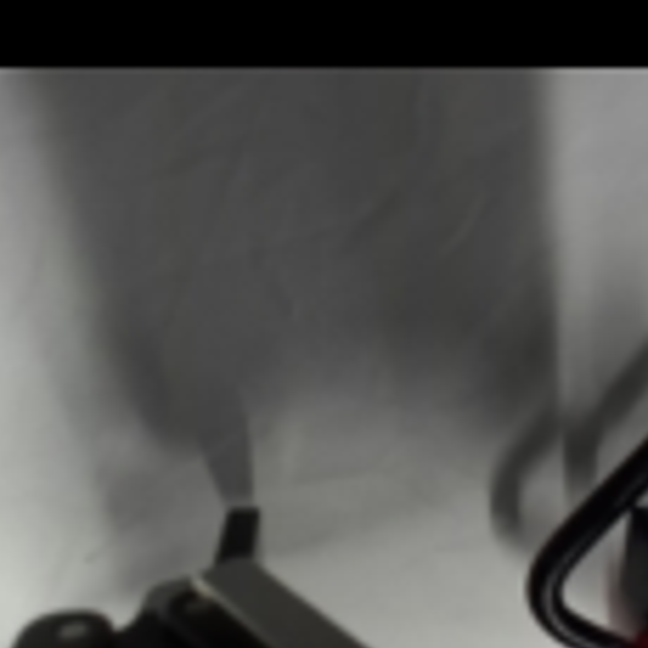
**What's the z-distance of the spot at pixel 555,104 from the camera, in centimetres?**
The camera is 16 centimetres from the spot at pixel 555,104.

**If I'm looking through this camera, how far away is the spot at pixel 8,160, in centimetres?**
It's roughly 14 centimetres from the lens.

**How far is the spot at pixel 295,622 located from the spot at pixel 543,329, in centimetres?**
10 centimetres

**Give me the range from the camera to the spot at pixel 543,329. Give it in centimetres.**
Looks like 16 centimetres.

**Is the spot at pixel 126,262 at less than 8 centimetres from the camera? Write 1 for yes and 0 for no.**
0

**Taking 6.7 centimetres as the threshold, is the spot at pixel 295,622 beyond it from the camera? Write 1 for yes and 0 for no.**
1

